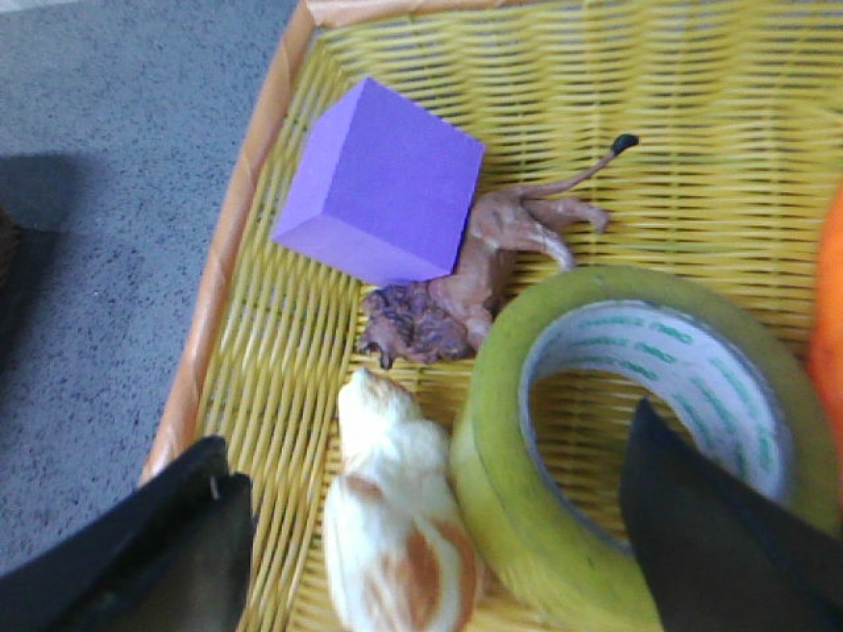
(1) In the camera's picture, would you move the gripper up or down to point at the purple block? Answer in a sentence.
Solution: It has to go up to point at the purple block.
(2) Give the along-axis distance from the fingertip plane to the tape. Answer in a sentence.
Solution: The tape is 10.5cm ahead.
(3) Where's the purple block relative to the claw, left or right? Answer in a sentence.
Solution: I'm going with left.
